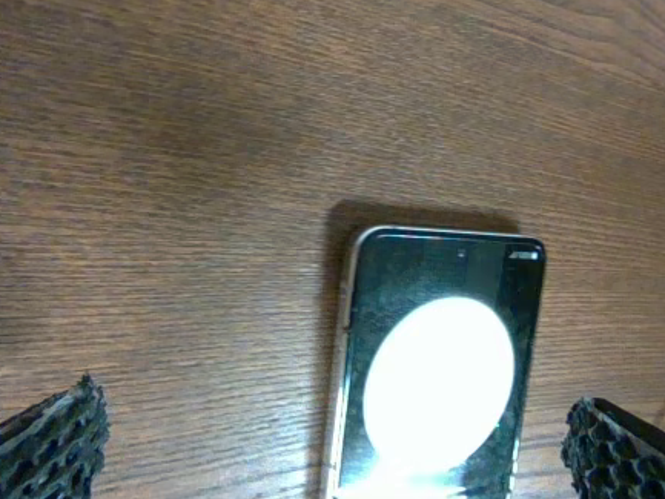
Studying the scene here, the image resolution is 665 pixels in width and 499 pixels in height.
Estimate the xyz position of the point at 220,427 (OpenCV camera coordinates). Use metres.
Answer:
(-0.029, 0.047, 0.132)

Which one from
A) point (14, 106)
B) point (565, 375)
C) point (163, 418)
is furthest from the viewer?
point (565, 375)

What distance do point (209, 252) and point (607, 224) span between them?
0.15m

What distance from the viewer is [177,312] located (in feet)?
0.41

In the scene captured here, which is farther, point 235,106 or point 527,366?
point 527,366

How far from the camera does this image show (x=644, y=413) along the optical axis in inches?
8.34

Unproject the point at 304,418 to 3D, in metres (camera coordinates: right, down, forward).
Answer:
(-0.008, 0.048, 0.142)

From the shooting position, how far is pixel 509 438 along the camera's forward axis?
0.550ft

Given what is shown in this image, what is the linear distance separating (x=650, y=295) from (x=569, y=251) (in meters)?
0.06

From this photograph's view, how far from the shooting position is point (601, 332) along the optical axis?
193mm

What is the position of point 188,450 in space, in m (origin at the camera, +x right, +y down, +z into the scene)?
(-0.037, 0.052, 0.129)

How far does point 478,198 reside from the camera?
0.522 ft

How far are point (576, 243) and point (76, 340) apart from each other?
6.46 inches

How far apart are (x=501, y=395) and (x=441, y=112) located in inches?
3.68

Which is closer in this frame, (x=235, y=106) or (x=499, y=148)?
(x=235, y=106)

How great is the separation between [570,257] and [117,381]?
15.4 cm

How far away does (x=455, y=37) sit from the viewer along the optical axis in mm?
148

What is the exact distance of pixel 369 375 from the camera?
141mm

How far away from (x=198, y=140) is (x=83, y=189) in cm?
2.8

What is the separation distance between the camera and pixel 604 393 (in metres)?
0.20

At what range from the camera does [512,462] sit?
17.0 centimetres

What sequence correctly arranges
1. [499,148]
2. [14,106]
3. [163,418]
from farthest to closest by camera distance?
[499,148] → [163,418] → [14,106]

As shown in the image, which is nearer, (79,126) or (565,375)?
(79,126)
